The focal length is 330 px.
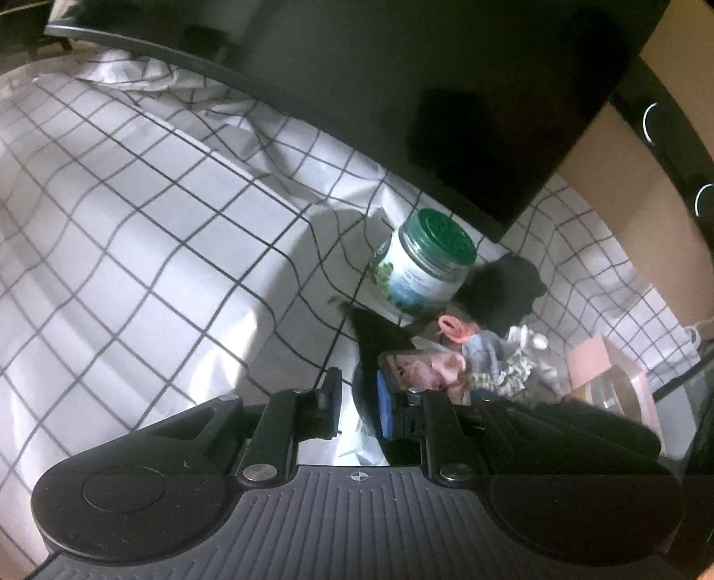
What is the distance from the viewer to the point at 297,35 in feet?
0.76

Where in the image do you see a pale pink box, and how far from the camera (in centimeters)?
(612,370), 25.2 centimeters

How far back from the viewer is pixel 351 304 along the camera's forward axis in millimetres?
288

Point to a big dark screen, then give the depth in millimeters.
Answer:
(446, 112), 246 millimeters

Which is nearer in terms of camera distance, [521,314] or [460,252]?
[460,252]

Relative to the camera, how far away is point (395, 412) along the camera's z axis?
10.5cm

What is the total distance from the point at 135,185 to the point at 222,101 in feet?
0.65

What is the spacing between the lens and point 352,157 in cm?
35.6

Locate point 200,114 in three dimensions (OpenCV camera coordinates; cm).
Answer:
(-17.3, -19.7, 29.7)

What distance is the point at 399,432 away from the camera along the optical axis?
10.4 cm

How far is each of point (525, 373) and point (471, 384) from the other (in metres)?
0.08

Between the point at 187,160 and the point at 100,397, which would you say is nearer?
the point at 100,397

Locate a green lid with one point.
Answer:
(440,234)

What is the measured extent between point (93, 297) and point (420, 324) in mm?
263

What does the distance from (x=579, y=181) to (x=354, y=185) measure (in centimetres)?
29.8

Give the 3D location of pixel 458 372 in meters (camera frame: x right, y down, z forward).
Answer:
(0.069, 0.054, 0.222)

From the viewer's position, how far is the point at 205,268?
19.6 centimetres

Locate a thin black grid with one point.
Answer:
(160,226)

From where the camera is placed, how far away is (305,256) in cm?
25.0

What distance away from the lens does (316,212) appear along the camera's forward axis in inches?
10.36

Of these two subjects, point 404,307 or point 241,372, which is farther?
point 404,307
